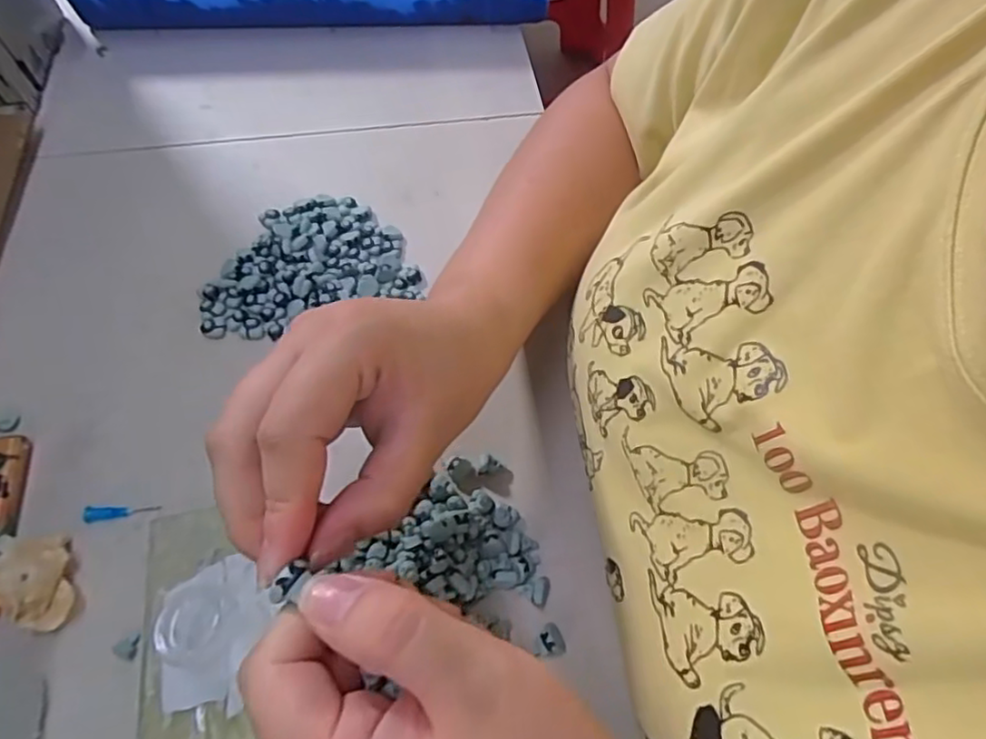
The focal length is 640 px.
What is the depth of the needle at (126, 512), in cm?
29.0
